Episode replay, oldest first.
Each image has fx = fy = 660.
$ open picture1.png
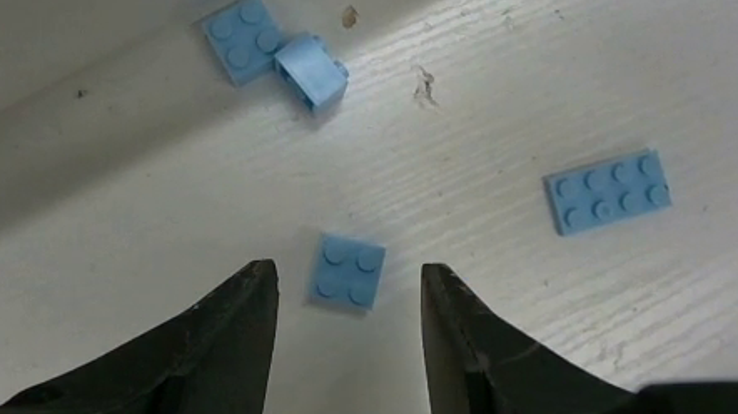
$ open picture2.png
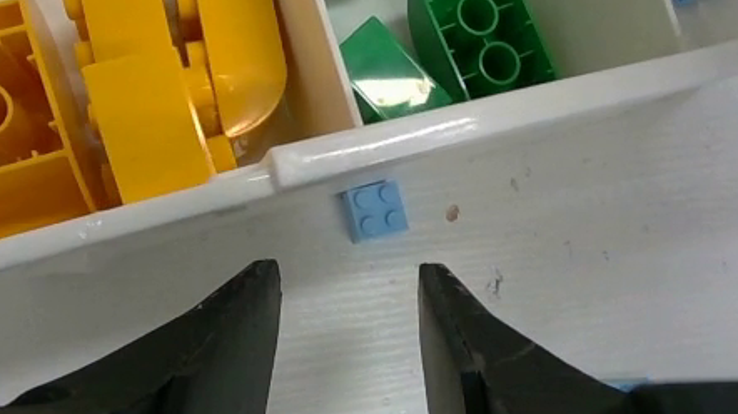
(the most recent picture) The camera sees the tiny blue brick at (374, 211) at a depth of 20 centimetres.
